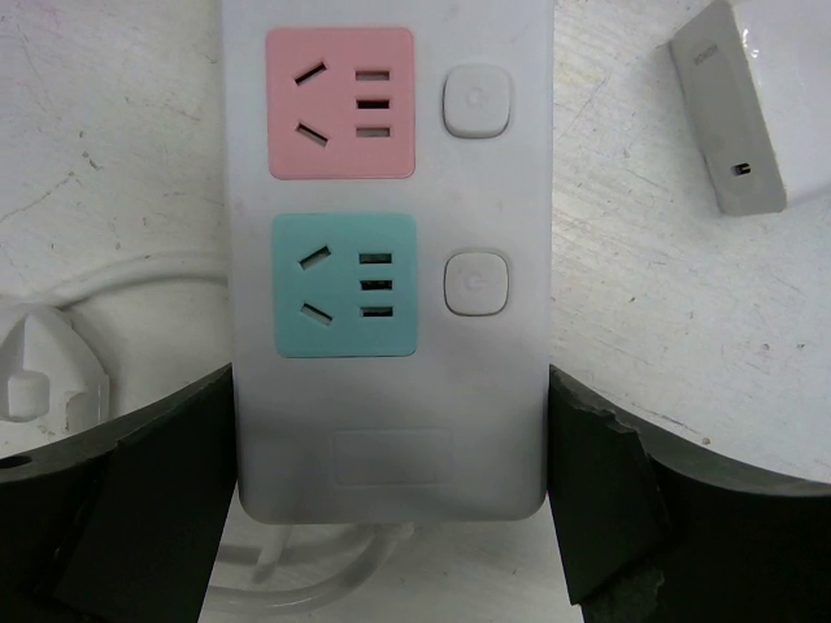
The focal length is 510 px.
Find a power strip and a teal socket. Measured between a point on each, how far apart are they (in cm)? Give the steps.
Power strip: at (387, 122), depth: about 11.5 cm
Teal socket: at (344, 266), depth: about 11.8 cm
Offset in the image plane: about 3.4 cm
Depth offset = 11.8 - 11.5 = 0.3 cm
Distance = sqrt(offset in the image plane^2 + depth offset^2) = sqrt(3.4^2 + 0.3^2) = 3.4 cm
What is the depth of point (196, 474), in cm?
11.0
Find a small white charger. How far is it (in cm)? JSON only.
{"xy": [751, 57], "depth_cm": 12.0}
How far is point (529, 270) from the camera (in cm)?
12.0
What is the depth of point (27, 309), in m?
0.16
